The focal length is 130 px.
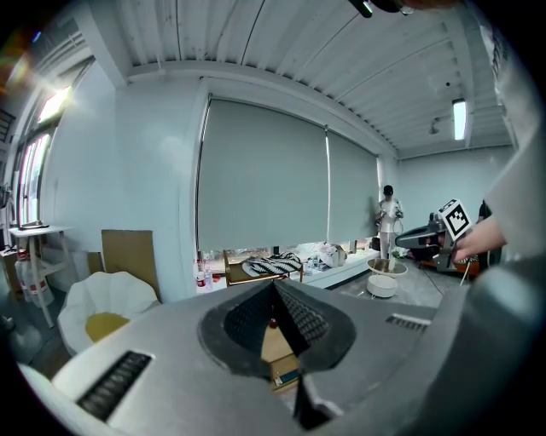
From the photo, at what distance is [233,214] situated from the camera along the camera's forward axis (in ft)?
4.377

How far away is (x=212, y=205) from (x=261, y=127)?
1.113 metres

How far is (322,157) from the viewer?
69.73 inches

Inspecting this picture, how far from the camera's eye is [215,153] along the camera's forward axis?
4.020 feet

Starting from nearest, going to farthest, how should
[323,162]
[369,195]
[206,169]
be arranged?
[206,169]
[323,162]
[369,195]

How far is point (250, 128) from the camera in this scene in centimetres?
134.0

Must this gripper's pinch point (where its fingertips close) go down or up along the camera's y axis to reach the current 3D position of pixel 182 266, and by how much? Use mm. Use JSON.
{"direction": "down", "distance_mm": 385}

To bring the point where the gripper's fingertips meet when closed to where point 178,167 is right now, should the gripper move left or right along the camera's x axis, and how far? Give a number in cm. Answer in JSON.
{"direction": "left", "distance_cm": 84.4}

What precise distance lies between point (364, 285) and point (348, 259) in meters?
0.547

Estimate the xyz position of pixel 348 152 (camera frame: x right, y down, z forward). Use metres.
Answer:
(1.348, -1.200, 2.007)

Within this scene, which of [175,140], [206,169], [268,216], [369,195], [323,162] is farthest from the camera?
[369,195]

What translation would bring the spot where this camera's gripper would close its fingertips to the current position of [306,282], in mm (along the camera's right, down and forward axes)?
(399, 765, 1390)

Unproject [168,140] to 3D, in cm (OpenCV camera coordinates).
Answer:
(-96.3, -71.0, 86.9)

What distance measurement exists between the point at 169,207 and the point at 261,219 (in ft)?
3.041

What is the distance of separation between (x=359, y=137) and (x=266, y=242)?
2.593 metres

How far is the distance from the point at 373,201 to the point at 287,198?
2143 mm

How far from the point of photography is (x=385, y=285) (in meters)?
1.348

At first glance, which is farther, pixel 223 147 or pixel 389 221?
pixel 389 221

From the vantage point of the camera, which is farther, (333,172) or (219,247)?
(333,172)

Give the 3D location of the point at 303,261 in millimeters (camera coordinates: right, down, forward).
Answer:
(415, 638, 1772)

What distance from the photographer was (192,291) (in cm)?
100.6

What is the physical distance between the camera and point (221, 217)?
1.289 metres

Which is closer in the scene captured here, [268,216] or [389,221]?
[268,216]

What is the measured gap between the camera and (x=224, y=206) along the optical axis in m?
1.296

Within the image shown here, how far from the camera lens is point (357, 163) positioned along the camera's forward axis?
2.114 metres

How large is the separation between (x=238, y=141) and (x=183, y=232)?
3.646 feet

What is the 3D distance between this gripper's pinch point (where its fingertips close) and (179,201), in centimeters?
119.5
